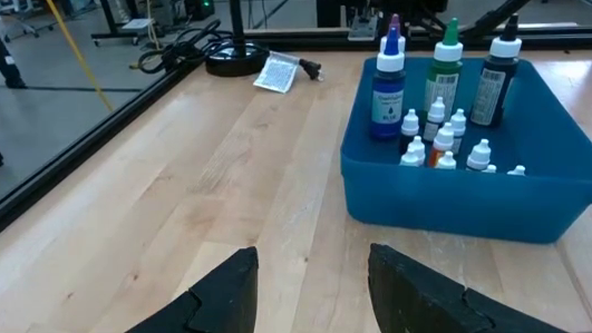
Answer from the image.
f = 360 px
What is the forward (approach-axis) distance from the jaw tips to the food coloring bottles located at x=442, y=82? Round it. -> 32 cm
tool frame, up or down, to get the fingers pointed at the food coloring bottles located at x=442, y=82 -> Up
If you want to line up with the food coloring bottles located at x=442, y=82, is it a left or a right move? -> Right
